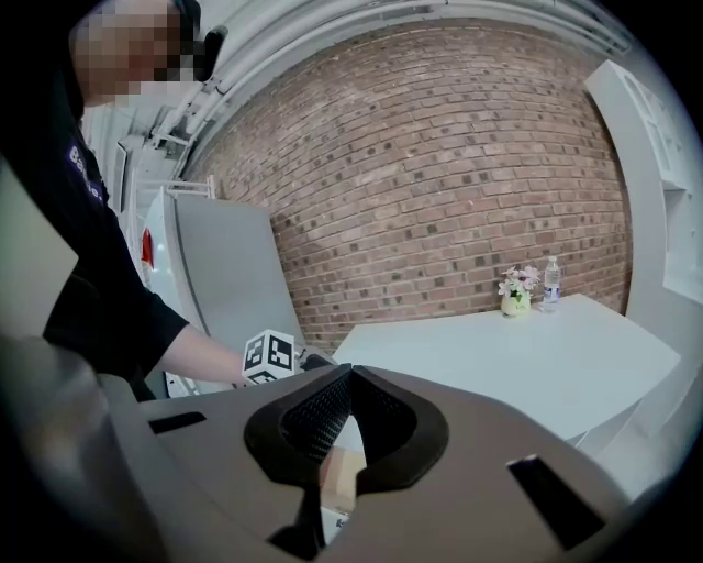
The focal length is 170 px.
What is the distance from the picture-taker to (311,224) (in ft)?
2.709

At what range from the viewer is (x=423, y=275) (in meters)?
0.705

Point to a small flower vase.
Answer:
(513, 295)

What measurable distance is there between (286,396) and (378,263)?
721mm

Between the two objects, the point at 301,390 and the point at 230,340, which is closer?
the point at 301,390

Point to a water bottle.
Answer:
(550,276)

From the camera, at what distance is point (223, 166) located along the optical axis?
3.169 feet

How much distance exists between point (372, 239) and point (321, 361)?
571 mm

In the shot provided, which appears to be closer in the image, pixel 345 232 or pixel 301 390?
pixel 301 390

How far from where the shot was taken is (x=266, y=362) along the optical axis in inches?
8.23

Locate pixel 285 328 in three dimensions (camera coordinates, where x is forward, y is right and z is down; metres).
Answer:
(0.819, -0.358, 0.255)

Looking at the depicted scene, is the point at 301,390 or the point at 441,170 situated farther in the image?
the point at 441,170

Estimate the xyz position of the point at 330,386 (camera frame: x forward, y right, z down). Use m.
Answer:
(0.083, -0.013, 0.060)

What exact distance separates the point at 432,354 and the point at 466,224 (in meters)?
0.531

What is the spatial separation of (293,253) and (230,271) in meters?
0.378

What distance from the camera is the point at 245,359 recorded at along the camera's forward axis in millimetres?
232

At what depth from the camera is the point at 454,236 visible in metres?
0.626

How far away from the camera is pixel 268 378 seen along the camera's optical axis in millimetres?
214

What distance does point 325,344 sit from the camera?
981 mm
